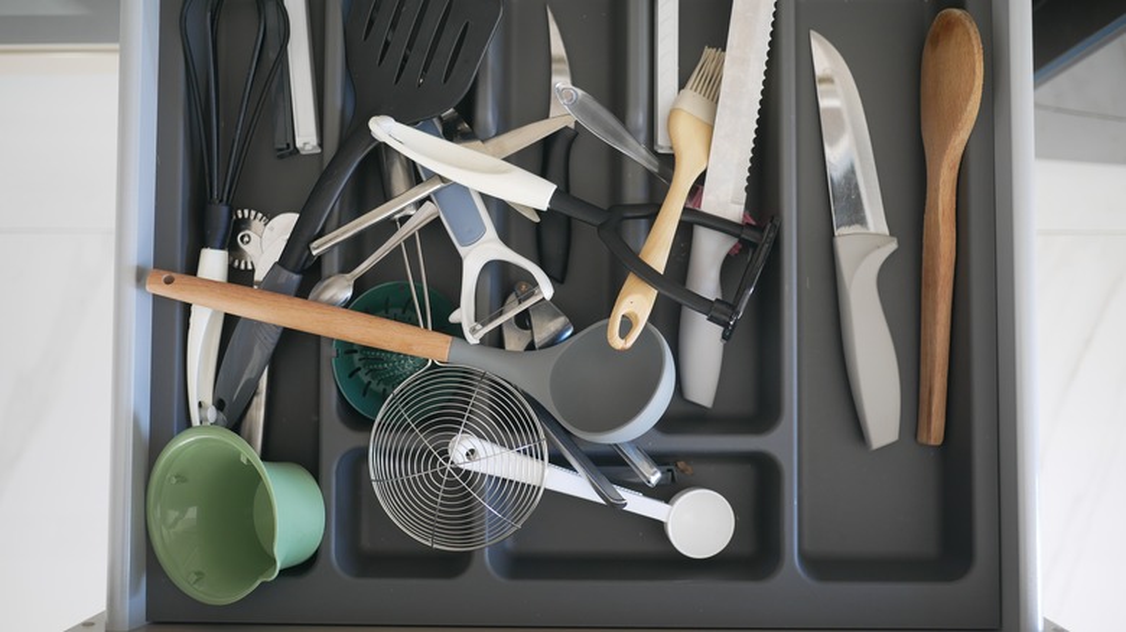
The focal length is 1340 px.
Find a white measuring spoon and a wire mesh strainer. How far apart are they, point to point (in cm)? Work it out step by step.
White measuring spoon: at (677, 515), depth ~ 78.0 cm
Wire mesh strainer: at (433, 469), depth ~ 78.9 cm
Gap across the image ~ 14.5 cm
Depth gap = 78.9 - 78.0 = 0.9 cm
Straight-line distance = sqrt(gap across the image**2 + depth gap**2) = sqrt(14.5**2 + 0.9**2) = 14.5 cm
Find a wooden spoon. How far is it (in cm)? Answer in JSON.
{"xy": [943, 173], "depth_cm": 77.7}
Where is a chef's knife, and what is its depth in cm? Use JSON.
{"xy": [856, 244], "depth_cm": 78.6}
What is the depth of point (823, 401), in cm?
79.7
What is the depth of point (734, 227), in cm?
76.8
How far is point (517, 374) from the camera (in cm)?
77.0
